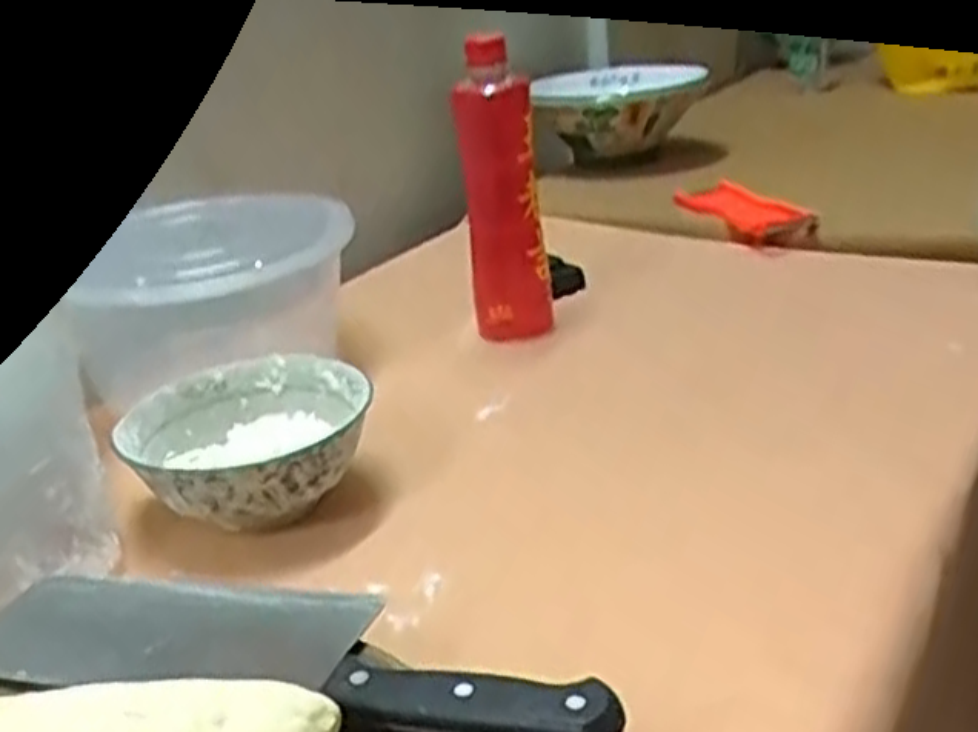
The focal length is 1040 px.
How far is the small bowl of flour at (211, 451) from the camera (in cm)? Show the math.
Edges: (111, 448), (373, 393)
True size ≈ 15.9 cm
Size in pixels = √((373 − 111)² + (448 − 393)²) = 268 px
Depth = focal length × true size ÷ size in pixels = 1040 × 15.9 ÷ 268 = 61.7 cm
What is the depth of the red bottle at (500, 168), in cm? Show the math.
Edges: (482, 33), (516, 340)
True size ≈ 23.6 cm
Size in pixels = √((516 − 482)² + (340 − 33)²) = 309 px
Depth = focal length × true size ÷ size in pixels = 1040 × 23.6 ÷ 309 = 79.4 cm
